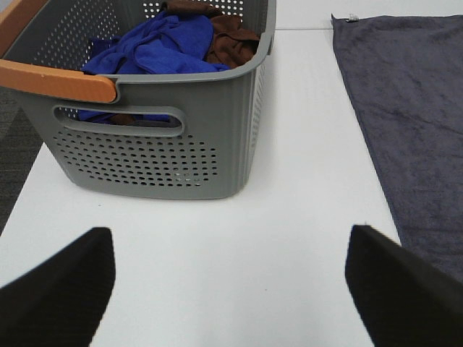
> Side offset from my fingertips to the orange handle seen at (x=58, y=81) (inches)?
5.3 to the left
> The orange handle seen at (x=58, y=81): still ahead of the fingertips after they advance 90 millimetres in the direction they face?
yes
